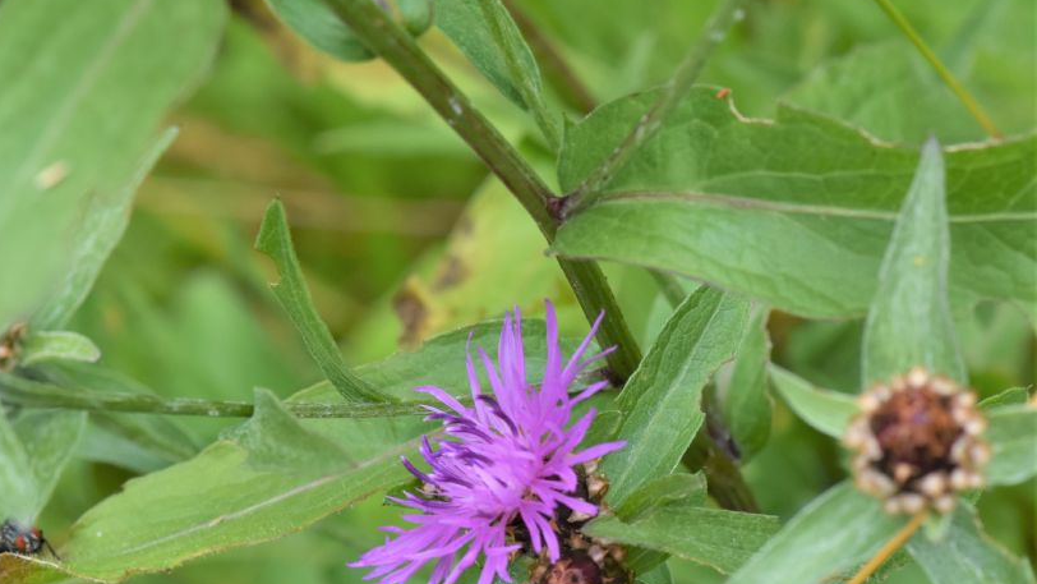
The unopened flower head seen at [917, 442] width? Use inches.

Around 0.5 inches across.

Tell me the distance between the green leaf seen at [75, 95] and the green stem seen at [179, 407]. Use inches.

My estimate is 2.2 inches.

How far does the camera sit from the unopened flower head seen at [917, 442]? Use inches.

The unopened flower head seen at [917, 442] sits about 7.2 inches away.

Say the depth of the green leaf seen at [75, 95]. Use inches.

Roughly 6.8 inches.

